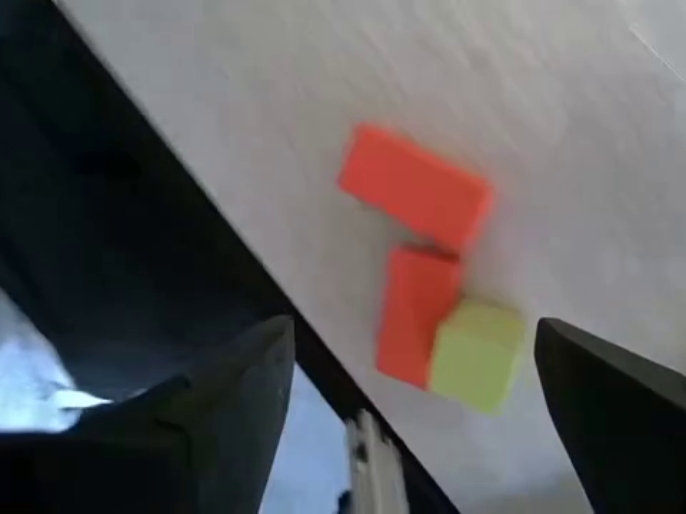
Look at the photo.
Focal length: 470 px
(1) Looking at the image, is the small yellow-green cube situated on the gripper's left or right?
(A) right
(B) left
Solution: A
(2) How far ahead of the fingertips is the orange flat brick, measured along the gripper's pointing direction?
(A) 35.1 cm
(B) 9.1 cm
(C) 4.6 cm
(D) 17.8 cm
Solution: B
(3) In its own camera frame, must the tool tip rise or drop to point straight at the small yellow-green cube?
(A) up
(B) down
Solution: B
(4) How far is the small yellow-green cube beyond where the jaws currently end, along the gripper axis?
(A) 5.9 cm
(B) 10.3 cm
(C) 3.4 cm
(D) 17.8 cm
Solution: A
